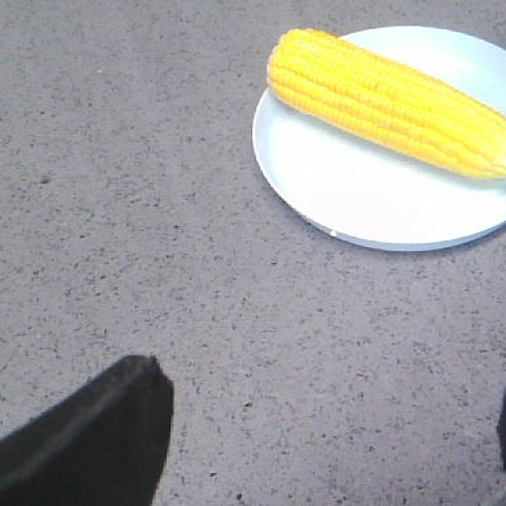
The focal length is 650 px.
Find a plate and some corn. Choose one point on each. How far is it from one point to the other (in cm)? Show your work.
Plate: pixel (366, 193), depth ≈ 37.4 cm
Corn: pixel (369, 94), depth ≈ 36.2 cm
Offset across the image ≈ 5.4 cm
Depth offset = 37.4 − 36.2 = 1.2 cm
Total distance = √(offset across the image² + depth offset²) = √(5.4² + 1.2²) = 5.5 cm
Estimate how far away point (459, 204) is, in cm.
36.5
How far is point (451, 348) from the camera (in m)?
0.319
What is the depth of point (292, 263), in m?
0.353
